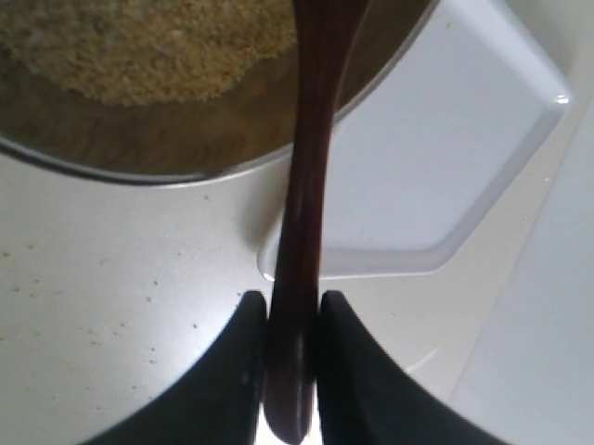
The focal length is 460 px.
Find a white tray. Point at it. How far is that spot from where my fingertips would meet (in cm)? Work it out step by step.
Where the fingertips would meet: pixel (293, 324), depth ≈ 12.0 cm
White tray: pixel (425, 155), depth ≈ 31.2 cm
Forward = object depth - fingertip depth = 31.2 - 12.0 = 19.2 cm
Right of the fingertips ≈ 8.9 cm
Down from the fingertips ≈ -6.4 cm
Total distance = √(forward² + right² + down²) = √(19.2² + 8.9² + (-6.4)²) = 22.1 cm
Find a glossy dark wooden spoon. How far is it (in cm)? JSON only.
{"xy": [329, 23], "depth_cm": 10.7}
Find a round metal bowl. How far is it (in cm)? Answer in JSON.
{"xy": [57, 130], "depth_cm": 9.7}
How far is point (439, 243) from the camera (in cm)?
42.7
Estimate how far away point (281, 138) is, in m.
0.128
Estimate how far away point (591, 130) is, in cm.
44.6
